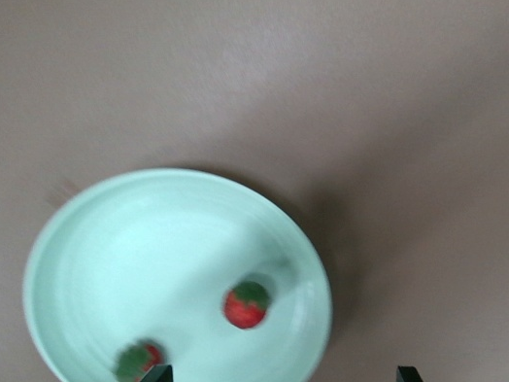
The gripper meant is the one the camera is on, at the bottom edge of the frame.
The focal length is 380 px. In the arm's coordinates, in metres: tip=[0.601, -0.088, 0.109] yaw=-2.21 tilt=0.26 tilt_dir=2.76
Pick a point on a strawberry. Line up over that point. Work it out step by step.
Strawberry: pixel (247, 300)
Going straight down, the gripper lands at: (284, 269)
Gap right in the picture ≈ -0.025 m
Gap up in the picture ≈ -0.011 m
Picture right, in the arm's axes = (cos(yaw), sin(yaw)) = (cos(-2.21), sin(-2.21)) = (-0.597, -0.803)
Picture up, in the arm's axes = (-sin(yaw), cos(yaw)) = (0.803, -0.597)
Move = gap right · picture right + gap up · picture up = -0.025 · (-0.597, -0.803) + (-0.011) · (0.803, -0.597) = (0.006, 0.027) m
Goal = tip + move = (0.601, -0.088) + (0.006, 0.027) = (0.607, -0.061) m
Distance to move = √(0.006² + 0.027²) = 0.028 m
Lined up already (within 0.02 m)? 0.028 ≥ 0.02, so no
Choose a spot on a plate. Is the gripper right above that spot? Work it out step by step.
Plate: pixel (137, 260)
Going straight down, the gripper lands at: (284, 269)
Gap right in the picture ≈ -0.101 m
Gap up in the picture ≈ 0.011 m
Picture right, in the arm's axes = (cos(yaw), sin(yaw)) = (cos(-2.21), sin(-2.21)) = (-0.597, -0.803)
Picture up, in the arm's axes = (-sin(yaw), cos(yaw)) = (0.803, -0.597)
Move = gap right · picture right + gap up · picture up = -0.101 · (-0.597, -0.803) + 0.011 · (0.803, -0.597) = (0.069, 0.075) m
Goal = tip + move = (0.601, -0.088) + (0.069, 0.075) = (0.670, -0.013) m
Distance to move = √(0.069² + 0.075²) = 0.102 m
Lined up (within 0.02 m)? 0.102 ≥ 0.02, so no
